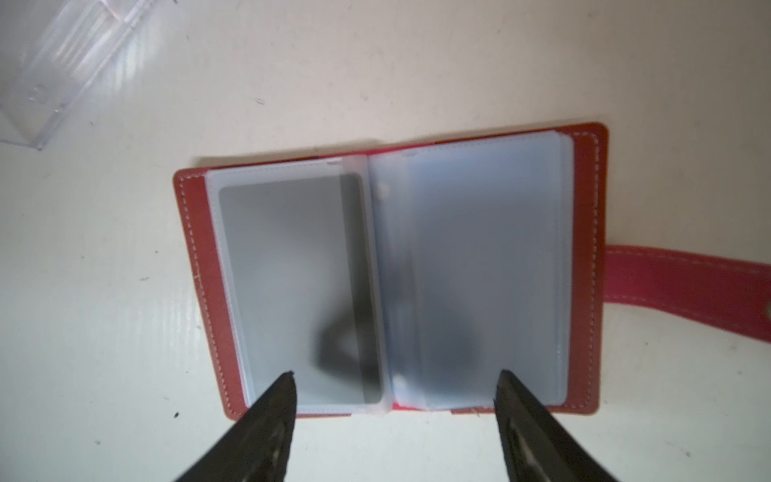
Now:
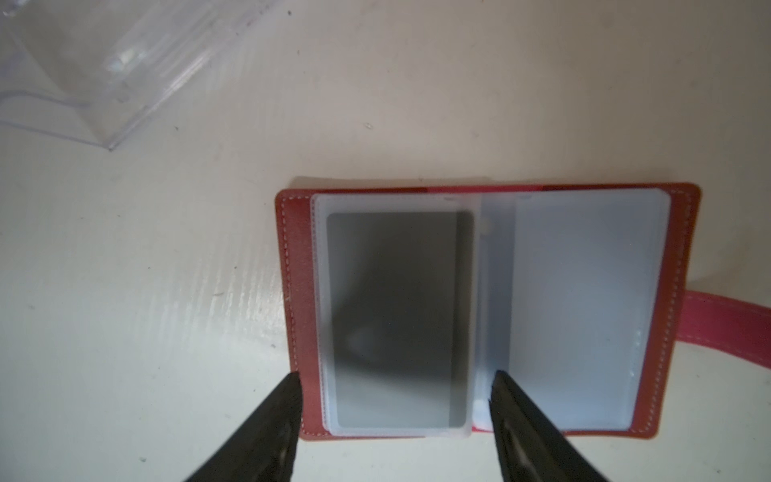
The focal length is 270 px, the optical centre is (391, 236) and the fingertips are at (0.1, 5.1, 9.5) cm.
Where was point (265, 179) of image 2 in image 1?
[170, 163]
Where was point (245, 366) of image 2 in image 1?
[176, 348]
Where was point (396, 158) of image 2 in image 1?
[289, 129]
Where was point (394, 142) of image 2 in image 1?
[285, 114]
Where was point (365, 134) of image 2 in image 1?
[257, 110]
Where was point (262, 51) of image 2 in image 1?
[157, 41]
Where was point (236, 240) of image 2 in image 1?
[151, 224]
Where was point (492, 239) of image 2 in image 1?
[389, 203]
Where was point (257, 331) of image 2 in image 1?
[183, 313]
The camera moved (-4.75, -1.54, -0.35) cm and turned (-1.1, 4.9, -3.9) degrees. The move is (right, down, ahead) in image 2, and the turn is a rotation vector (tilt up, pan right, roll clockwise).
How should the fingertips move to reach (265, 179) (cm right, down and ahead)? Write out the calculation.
Match in image 1: (170, 163)
Lens distortion: small
With the camera's turn undone = (170, 163) rotated by (1.1, -4.9, 3.9) degrees = (133, 134)
Shift in x = 133 − 265 = -132 px
Pixels from centre = 133 − 391 = -258 px
Depth = (focal length × move right − pixels from centre × move ahead) / shift = (270 × (-4.75) − (-258) × (-0.35)) / (-132) = (-1282.5 − 90.3) / (-132) = -1372.8 / (-132) = 10.4 cm
Right of the camera ≈ -4.9 cm
Down from the camera ≈ -2.0 cm
From the fingertips = (right, down, depth) − fingertips = (-4.9, -2.0, 10.4) − (0.1, 5.1, 9.5) = (-5.0, -7.1, 0.9) cm
Between the fingers? no
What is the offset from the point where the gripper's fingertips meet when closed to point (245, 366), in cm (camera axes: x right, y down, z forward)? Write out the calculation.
Match in image 1: (176, 348)
Lens distortion: small
With the camera's turn undone = (176, 348) rotated by (1.1, -4.9, 3.9) degrees = (130, 334)
Shift in x = 130 − 245 = -115 px
Pixels from centre = 130 − 391 = -261 px
Depth = (focal length × move right − pixels from centre × move ahead) / shift = (270 × (-4.75) − (-261) × (-0.35)) / (-115) = (-1282.5 − 91.35) / (-115) = -1373.85 / (-115) = 11.9 cm
Right of the camera ≈ -6.5 cm
Down from the camera ≈ 5.4 cm
From the fingertips = (right, down, depth) − fingertips = (-6.5, 5.4, 11.9) − (0.1, 5.1, 9.5) = (-6.6, 0.3, 2.4) cm
Between the fingers? no
